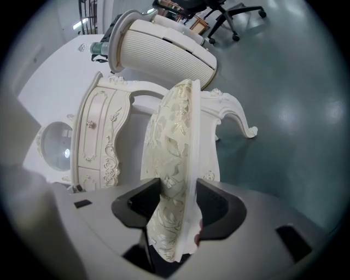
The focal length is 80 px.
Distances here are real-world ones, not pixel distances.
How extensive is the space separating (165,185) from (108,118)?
378mm

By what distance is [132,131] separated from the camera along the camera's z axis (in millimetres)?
694

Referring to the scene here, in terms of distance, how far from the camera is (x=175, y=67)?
478 mm

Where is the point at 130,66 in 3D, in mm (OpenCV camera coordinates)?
(-336, -523, 444)

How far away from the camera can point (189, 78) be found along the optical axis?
1.808ft

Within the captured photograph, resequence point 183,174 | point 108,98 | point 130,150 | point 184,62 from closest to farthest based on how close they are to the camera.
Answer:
point 183,174, point 108,98, point 184,62, point 130,150

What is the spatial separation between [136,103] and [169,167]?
0.74 meters

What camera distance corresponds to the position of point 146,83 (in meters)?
0.38

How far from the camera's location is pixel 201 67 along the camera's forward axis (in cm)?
48.8

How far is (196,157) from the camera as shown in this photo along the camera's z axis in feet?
0.33

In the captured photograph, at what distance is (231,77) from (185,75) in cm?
32.7

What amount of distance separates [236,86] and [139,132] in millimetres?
826

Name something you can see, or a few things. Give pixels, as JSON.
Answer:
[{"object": "curled white leg", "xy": [241, 118]}]

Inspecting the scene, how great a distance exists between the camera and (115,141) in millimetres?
323

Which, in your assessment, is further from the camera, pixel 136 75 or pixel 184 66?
pixel 136 75

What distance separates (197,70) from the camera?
501mm

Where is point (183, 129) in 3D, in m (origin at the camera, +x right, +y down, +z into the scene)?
(0.008, -0.012, 0.108)
